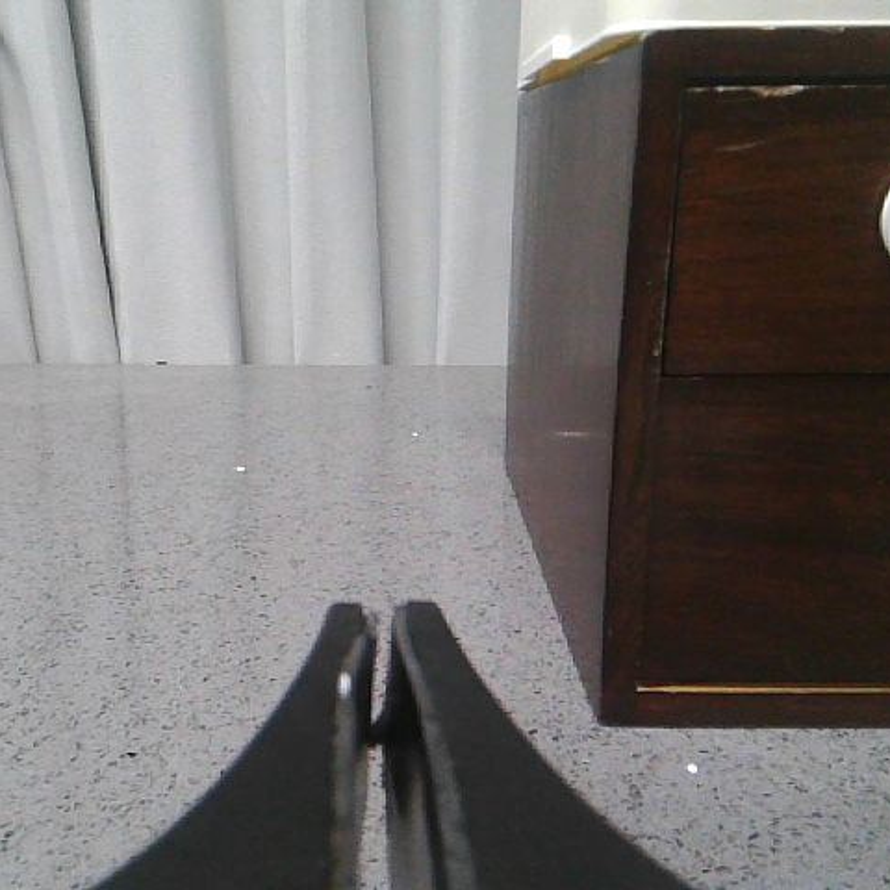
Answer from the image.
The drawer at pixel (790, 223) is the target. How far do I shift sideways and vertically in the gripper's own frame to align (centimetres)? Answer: 11.5 cm to the right; 3.1 cm up.
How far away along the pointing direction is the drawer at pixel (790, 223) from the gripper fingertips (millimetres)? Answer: Around 156 mm.
